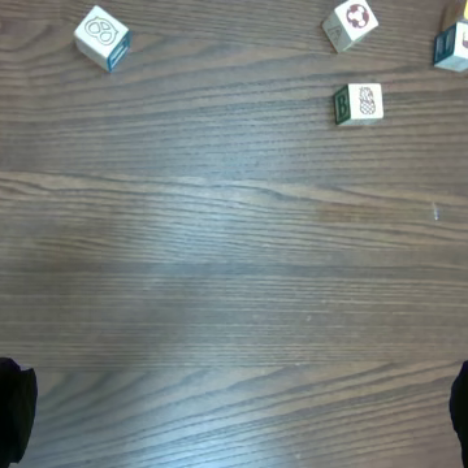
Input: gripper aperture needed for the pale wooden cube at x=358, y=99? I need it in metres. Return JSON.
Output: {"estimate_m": 0.040}
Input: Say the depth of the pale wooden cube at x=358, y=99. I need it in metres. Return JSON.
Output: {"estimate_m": 0.358}
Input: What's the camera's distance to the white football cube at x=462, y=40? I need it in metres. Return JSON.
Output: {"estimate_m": 0.377}
